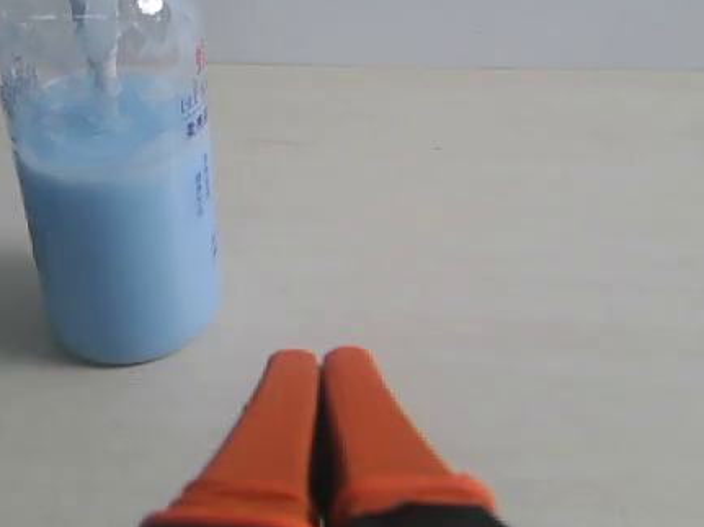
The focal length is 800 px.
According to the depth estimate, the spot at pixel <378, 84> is 65.0 centimeters from the camera.
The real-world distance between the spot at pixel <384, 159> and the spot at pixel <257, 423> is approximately 47.0 centimeters.
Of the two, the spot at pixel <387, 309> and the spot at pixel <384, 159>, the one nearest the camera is the spot at pixel <387, 309>.
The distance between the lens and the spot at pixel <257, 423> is 9.5 centimeters.
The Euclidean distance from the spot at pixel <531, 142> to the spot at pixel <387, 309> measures 21.9 centimeters.
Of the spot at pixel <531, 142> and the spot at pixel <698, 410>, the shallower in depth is the spot at pixel <698, 410>.
